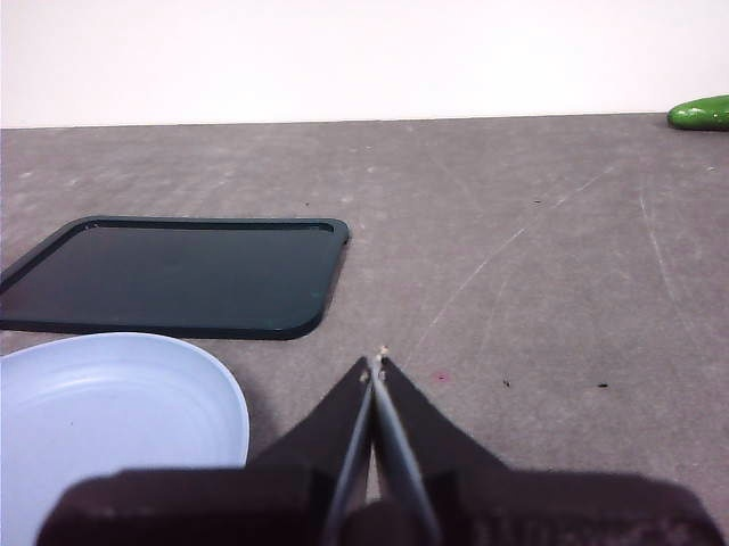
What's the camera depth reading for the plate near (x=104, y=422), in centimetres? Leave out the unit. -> 28.6
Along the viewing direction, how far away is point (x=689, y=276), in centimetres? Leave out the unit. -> 37.6
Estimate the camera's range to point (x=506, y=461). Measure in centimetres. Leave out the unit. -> 25.2
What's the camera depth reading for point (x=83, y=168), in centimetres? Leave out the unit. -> 64.1
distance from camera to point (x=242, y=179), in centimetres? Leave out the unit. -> 58.8
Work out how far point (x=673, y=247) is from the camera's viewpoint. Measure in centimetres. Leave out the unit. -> 41.4
